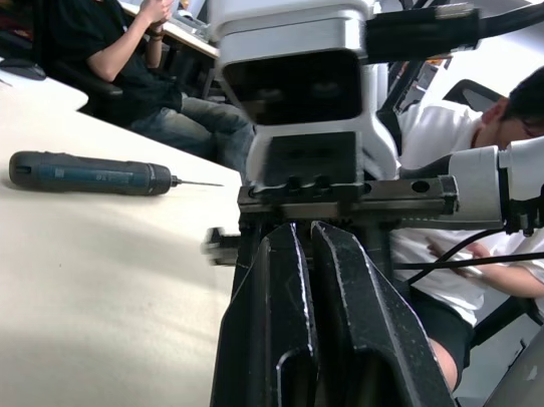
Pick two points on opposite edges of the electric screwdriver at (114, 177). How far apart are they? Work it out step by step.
Actual span ~ 3.7 cm
Endpoints: (114, 193), (116, 160)
Apparent span = sqrt((116 - 114)**2 + (193 - 160)**2) = 33 px
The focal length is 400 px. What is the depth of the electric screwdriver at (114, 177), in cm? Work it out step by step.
Distance from the camera = focal length * actual span / apparent span = 400 * 3.7 / 33 = 44.8 cm
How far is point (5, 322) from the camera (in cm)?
25.9
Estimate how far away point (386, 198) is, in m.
0.134
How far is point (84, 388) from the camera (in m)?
0.246
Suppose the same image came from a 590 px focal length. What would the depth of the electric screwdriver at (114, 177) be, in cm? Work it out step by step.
Distance from the camera = focal length * actual span / apparent span = 590 * 3.7 / 33 = 66.2 cm
